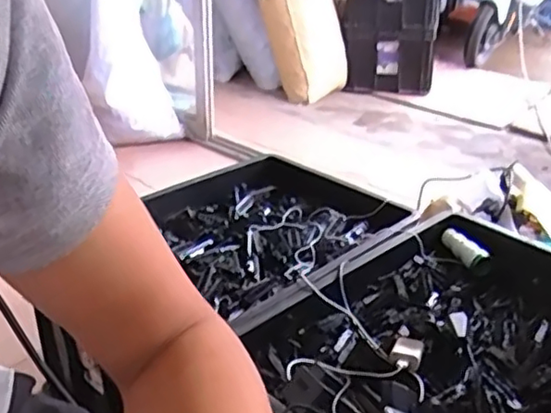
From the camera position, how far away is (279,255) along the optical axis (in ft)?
3.539

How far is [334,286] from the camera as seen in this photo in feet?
3.068

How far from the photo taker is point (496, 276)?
1.042 metres

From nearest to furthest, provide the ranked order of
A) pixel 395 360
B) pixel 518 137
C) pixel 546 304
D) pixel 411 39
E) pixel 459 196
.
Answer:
pixel 395 360 → pixel 546 304 → pixel 459 196 → pixel 518 137 → pixel 411 39

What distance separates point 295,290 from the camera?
0.948m

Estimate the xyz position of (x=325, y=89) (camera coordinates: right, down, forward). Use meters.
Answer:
(0.227, -0.530, 2.832)

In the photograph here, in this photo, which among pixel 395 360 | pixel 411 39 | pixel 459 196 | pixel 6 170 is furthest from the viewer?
pixel 411 39

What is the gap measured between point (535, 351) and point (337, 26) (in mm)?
2200

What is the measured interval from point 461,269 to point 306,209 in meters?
0.328

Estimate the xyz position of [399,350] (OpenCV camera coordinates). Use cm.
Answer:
(17.4, 20.1, 87.3)

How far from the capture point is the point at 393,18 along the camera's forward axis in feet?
8.935

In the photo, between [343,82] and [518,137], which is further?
[343,82]

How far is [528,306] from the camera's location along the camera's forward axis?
977 millimetres

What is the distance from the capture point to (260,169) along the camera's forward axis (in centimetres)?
136.1

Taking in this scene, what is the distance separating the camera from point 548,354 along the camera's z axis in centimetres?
89.1

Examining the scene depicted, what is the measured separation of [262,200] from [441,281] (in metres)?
0.406

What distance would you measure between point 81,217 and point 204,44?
1979 millimetres

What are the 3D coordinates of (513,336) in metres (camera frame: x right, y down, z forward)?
(0.356, 0.195, 0.927)

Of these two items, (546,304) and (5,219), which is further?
(546,304)

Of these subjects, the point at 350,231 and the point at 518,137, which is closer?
the point at 350,231

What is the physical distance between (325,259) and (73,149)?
0.849 metres

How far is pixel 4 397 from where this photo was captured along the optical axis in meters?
0.356

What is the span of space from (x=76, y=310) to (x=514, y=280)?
887 millimetres
